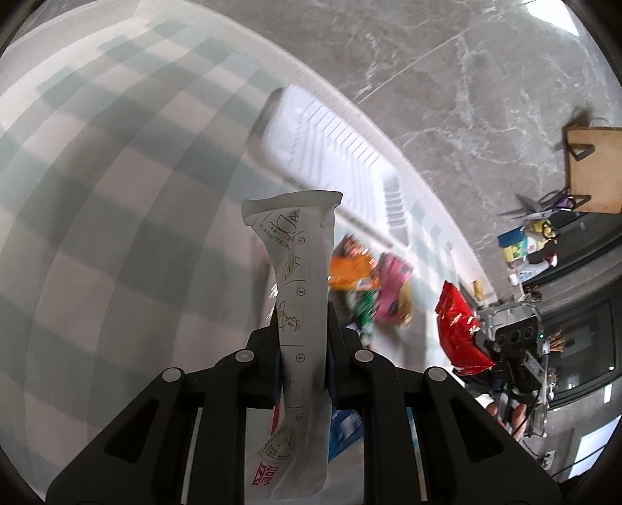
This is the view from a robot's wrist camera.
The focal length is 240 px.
- From where this photo was taken, how far away is the pink packet at (393, 287)?
a) 17.9 centimeters
b) 29.5 centimeters
c) 10.9 centimeters
- b) 29.5 centimeters
- Where along the depth axis is the white ribbed tray at (334, 152), counting from the camera?
a) 36.6 centimeters
b) 23.3 centimeters
c) 90.3 centimeters
d) 57.5 centimeters
- a) 36.6 centimeters
- Does the camera see the orange packet at (350, 272) at a greater distance than the long white snack sachet at (301, 280)?
a) Yes
b) No
- a) Yes
- Point (182, 262) is how far from the camera?
a) 16.4 centimeters
b) 8.6 centimeters
c) 4.5 centimeters
d) 2.4 centimeters
- a) 16.4 centimeters
- Tell me the distance from the viewpoint to point (201, 197).
a) 7.3 centimeters
b) 11.8 centimeters
c) 19.1 centimeters
d) 4.5 centimeters
- c) 19.1 centimeters
- Compute the depth difference, point (441, 173) minus point (170, 263).
a) 30.2 centimeters
b) 57.9 centimeters
c) 15.7 centimeters
d) 8.2 centimeters
- a) 30.2 centimeters
